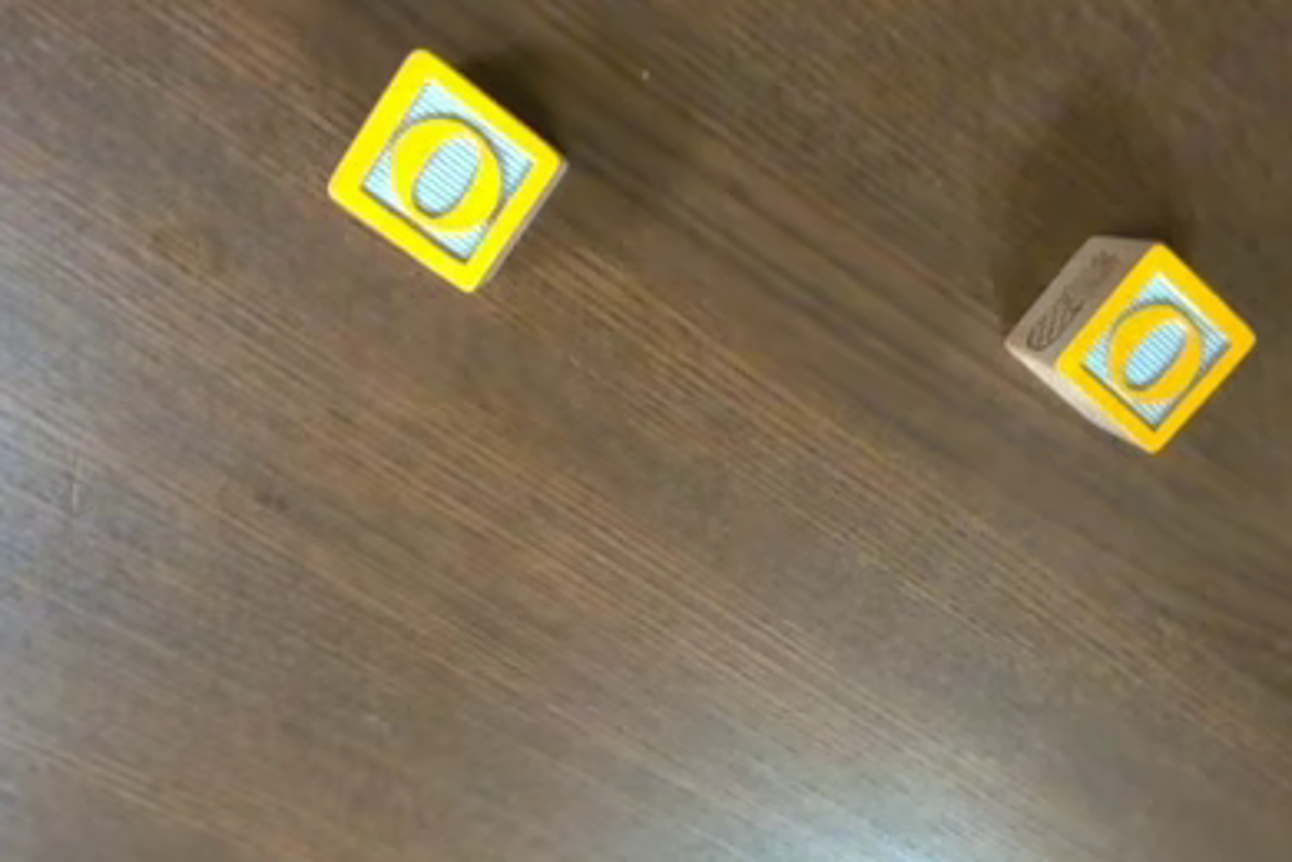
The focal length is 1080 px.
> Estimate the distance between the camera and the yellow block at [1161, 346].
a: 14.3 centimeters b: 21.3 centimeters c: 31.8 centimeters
b: 21.3 centimeters
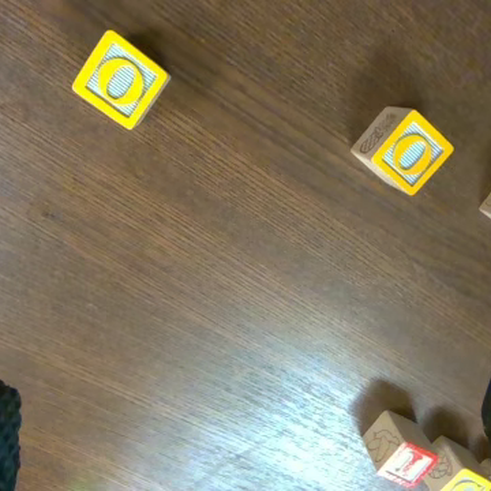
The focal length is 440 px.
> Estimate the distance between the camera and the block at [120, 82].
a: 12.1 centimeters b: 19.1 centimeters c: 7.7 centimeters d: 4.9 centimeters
b: 19.1 centimeters
